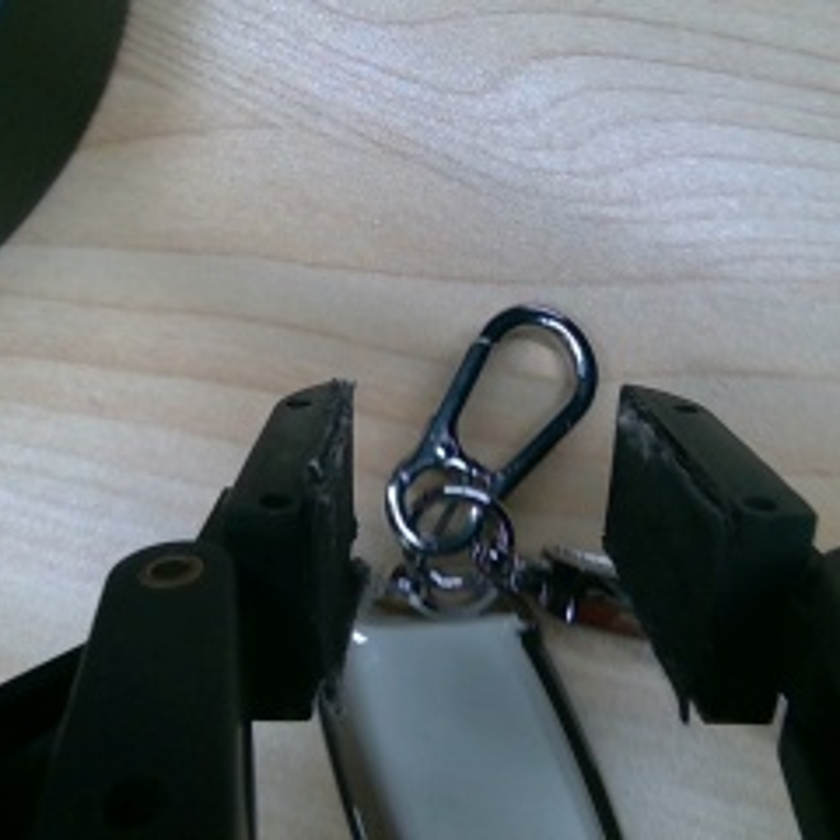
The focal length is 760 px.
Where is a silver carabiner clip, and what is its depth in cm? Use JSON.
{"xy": [442, 460], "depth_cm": 12.7}
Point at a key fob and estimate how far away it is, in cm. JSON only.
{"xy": [463, 761], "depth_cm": 11.8}
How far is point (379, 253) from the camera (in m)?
0.13
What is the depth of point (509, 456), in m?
0.13
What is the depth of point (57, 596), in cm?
13.2
